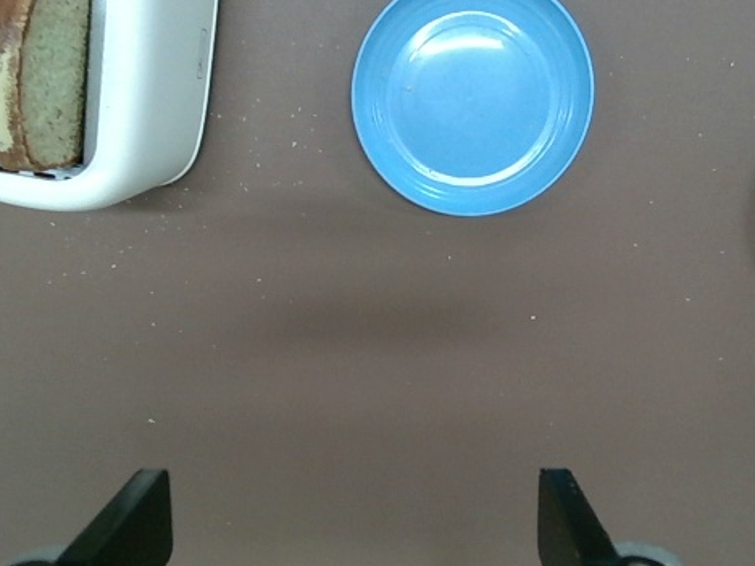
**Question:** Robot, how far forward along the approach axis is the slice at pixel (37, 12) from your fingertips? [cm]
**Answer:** 15.5

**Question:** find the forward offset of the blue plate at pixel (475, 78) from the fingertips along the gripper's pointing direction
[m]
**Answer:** 0.375

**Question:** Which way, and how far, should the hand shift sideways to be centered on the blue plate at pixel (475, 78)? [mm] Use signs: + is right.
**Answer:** 76

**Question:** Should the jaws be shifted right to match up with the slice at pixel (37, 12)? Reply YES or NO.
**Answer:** NO.

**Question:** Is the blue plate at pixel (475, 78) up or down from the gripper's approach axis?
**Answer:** up

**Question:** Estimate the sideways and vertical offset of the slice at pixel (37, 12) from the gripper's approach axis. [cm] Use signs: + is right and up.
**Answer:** [-16.6, 16.4]

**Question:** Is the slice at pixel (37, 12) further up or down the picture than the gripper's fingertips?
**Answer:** Up.

